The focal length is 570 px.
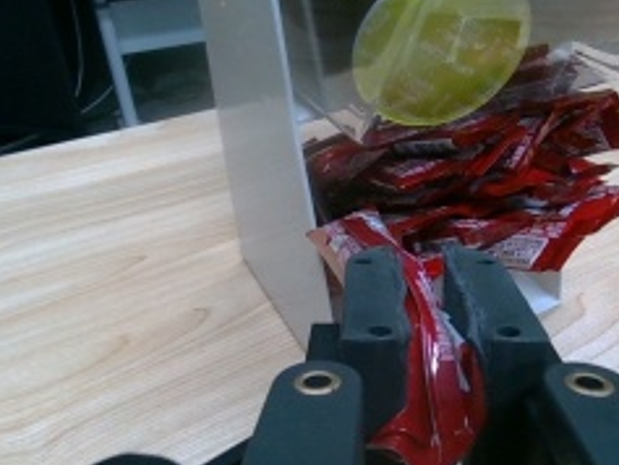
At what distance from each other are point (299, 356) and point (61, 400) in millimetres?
111

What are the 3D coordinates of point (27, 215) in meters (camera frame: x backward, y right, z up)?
(-0.391, -0.184, 0.010)

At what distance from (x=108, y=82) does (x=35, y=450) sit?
5.621ft

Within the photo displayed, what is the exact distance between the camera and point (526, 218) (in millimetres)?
205

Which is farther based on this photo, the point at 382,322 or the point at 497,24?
the point at 497,24

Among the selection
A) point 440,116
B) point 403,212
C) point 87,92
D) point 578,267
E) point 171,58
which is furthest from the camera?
point 171,58

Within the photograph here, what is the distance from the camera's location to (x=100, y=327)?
30.5cm

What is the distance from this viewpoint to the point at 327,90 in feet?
0.622

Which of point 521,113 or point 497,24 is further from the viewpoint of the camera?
point 521,113

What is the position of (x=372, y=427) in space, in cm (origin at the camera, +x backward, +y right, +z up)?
(-8.1, 0.9, -2.9)

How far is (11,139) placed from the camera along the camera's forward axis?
68.49 inches

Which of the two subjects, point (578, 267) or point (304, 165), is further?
point (578, 267)

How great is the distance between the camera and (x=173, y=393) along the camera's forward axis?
0.268 m

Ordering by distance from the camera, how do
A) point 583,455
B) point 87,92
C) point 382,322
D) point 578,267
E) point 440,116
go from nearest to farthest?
point 583,455
point 382,322
point 440,116
point 578,267
point 87,92

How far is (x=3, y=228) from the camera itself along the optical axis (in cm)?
38.0

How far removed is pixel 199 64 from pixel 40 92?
0.723m

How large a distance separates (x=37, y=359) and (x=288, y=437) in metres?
0.266

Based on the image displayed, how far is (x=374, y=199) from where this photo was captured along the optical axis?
0.707 ft

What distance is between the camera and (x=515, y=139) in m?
0.191

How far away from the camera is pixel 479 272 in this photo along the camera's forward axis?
10.3 cm

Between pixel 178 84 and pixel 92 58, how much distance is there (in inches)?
15.04

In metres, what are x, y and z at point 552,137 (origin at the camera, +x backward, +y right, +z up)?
(-0.208, 0.092, 0.036)

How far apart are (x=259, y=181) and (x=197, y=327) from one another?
0.294 ft
